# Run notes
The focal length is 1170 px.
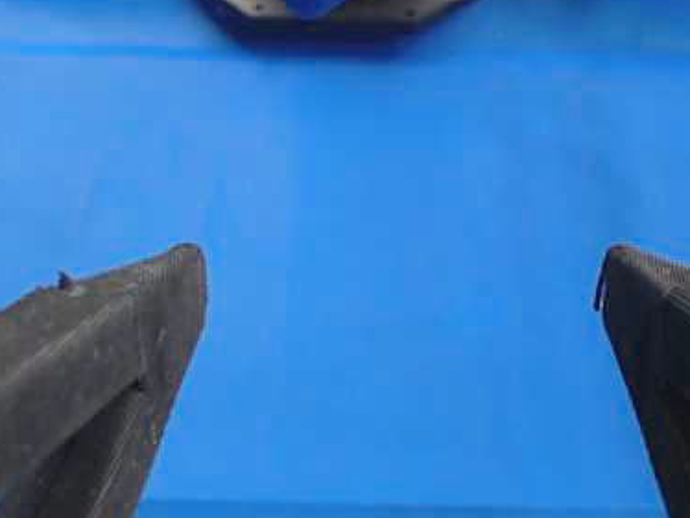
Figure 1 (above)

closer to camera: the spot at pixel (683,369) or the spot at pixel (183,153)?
the spot at pixel (683,369)
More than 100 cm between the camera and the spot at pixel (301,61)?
no
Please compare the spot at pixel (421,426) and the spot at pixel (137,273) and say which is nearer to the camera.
the spot at pixel (137,273)
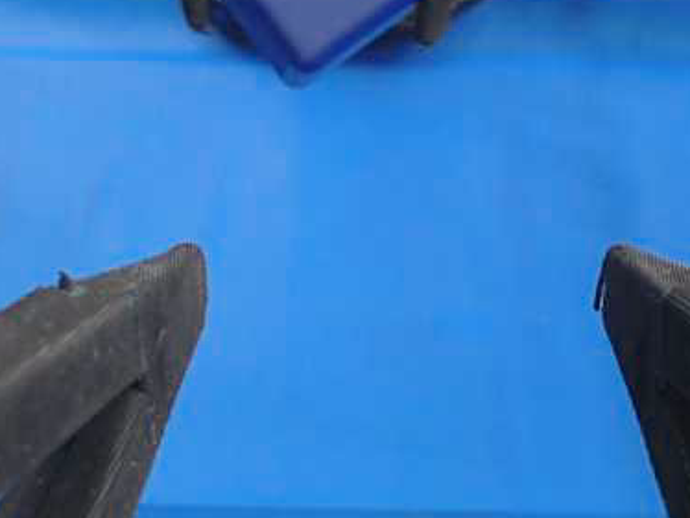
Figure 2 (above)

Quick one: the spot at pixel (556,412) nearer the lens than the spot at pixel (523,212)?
yes
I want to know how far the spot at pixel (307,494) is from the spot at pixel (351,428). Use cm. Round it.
3 cm
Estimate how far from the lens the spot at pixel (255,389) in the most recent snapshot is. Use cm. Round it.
44 cm
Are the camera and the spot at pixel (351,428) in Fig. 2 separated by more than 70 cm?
no
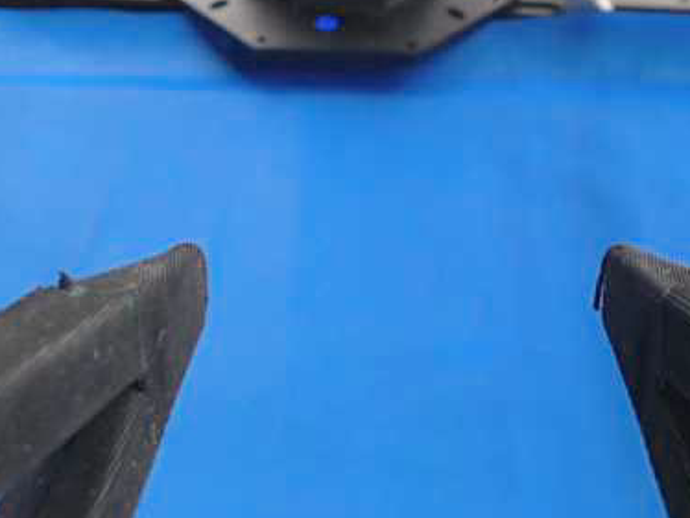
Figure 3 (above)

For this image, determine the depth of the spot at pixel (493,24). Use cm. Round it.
59 cm
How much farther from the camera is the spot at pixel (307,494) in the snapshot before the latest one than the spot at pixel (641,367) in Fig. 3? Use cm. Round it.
26 cm
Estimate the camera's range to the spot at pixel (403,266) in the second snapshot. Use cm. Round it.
48 cm
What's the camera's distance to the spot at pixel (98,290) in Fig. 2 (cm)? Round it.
14 cm
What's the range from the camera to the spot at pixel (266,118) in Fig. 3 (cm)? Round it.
56 cm
